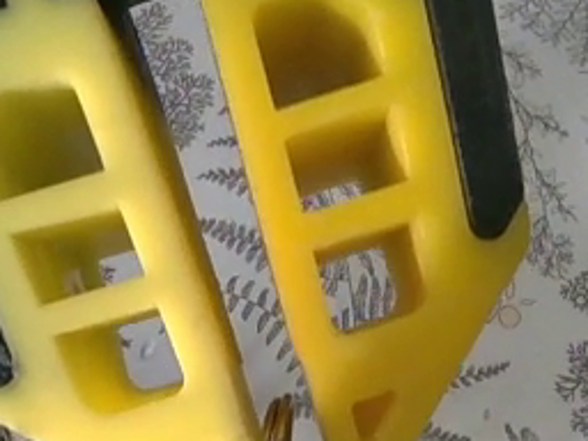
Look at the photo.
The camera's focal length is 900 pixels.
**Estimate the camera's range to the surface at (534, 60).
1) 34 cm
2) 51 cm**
1)

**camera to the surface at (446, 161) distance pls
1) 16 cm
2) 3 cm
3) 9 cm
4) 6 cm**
3)

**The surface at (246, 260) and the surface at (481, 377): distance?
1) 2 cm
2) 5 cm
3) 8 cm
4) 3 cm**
3)

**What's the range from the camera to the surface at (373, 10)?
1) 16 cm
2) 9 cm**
2)

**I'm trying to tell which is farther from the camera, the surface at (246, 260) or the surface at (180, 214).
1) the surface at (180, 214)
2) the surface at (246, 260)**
2)

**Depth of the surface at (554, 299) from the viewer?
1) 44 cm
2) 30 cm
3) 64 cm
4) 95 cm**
2)

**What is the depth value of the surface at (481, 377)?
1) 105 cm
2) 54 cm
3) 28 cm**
3)

